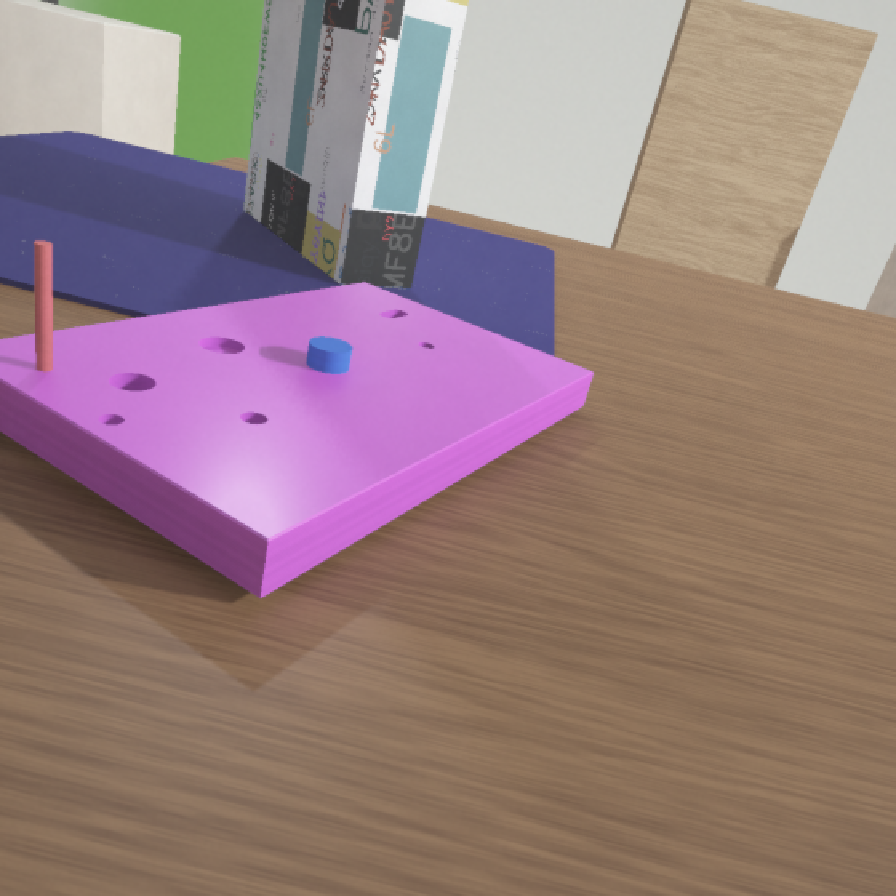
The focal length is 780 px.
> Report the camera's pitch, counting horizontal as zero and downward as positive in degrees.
25
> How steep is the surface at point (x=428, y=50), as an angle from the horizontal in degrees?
90
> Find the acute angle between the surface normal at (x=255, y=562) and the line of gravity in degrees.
90
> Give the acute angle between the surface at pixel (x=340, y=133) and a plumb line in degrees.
0
